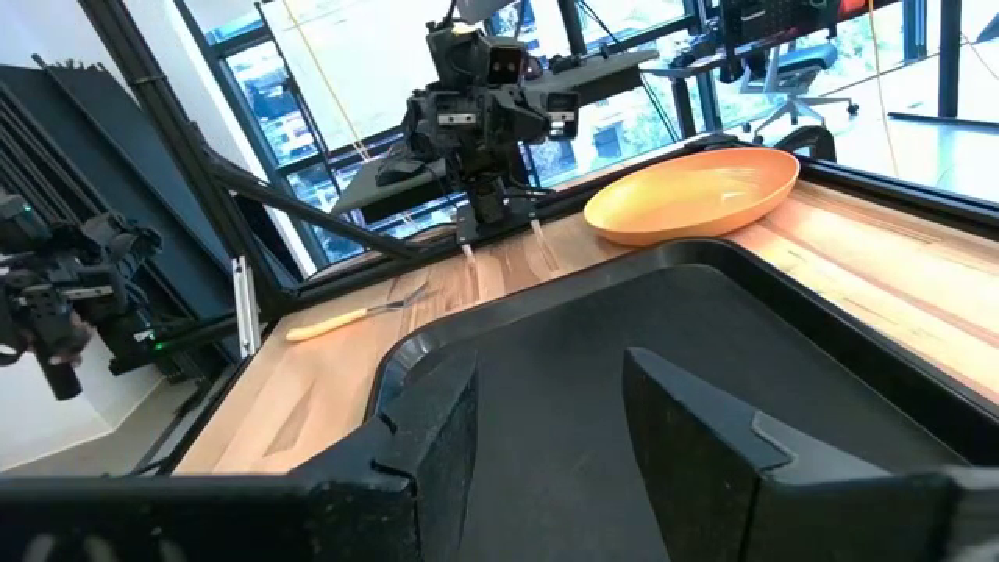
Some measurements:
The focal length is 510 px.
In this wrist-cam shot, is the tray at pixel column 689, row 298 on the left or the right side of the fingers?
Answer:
right
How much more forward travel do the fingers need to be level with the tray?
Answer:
about 32.0 centimeters
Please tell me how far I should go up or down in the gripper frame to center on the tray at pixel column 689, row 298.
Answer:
down 11.6 centimeters
